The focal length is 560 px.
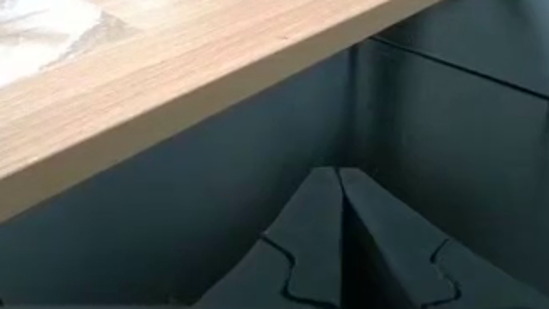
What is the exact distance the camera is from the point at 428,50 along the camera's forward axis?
491 mm

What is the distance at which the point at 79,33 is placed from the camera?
0.661ft

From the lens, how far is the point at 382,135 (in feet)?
1.27

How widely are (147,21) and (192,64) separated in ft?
0.15

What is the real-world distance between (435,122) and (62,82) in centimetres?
29.0

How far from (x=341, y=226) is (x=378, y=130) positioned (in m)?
0.32

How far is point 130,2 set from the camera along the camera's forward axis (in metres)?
0.23

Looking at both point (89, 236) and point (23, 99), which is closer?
point (23, 99)

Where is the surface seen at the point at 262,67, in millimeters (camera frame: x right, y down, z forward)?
(-4, -29, 180)

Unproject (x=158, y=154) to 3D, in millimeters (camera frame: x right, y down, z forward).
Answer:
(-79, -1, 382)

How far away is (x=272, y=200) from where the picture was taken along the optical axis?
1.112 feet

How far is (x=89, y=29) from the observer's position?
204 millimetres

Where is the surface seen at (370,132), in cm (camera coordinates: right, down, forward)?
(6.8, -1.6, 39.1)

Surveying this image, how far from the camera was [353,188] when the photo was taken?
0.09 m

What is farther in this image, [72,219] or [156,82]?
[72,219]

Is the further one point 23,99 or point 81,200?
point 81,200

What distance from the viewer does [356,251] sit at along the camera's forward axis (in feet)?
0.28

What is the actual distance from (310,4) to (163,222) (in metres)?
0.17

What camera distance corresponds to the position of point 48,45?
19.4cm

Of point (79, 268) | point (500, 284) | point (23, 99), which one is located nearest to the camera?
point (500, 284)

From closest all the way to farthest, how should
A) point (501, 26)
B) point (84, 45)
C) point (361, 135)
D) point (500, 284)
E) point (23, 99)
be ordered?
point (500, 284) < point (23, 99) < point (84, 45) < point (361, 135) < point (501, 26)

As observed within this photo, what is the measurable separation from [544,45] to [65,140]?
467mm

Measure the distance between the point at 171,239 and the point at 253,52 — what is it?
0.17 metres
